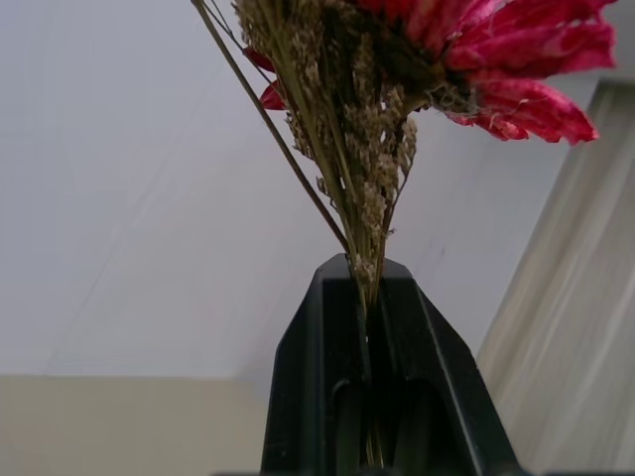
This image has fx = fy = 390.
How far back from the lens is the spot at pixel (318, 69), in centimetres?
8 cm
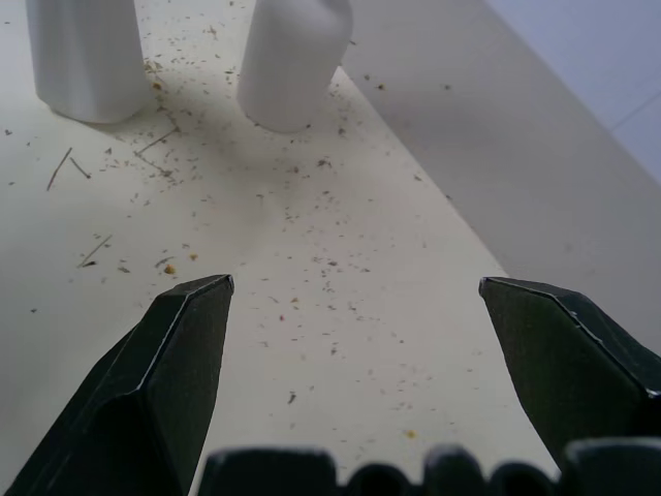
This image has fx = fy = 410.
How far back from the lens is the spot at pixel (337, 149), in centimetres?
40 cm
